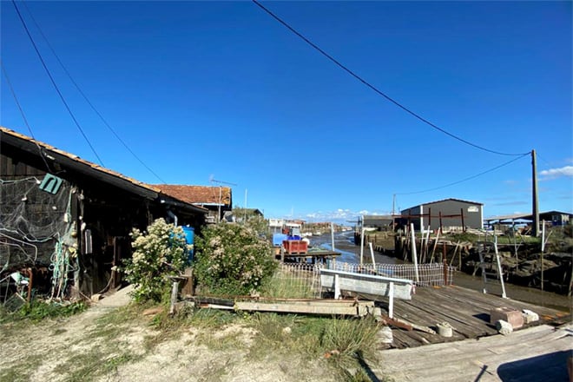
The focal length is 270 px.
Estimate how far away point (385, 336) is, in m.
4.492
